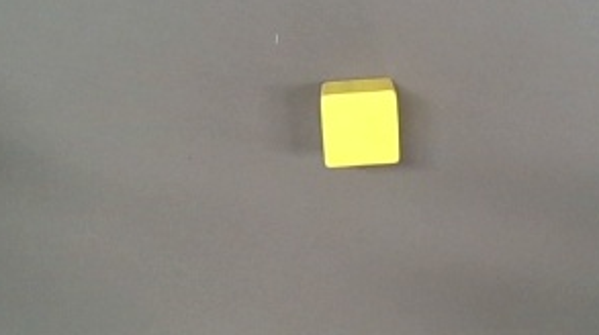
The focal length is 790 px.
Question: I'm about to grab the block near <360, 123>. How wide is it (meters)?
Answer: 0.051 m

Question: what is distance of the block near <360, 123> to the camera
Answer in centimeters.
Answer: 51.9 cm

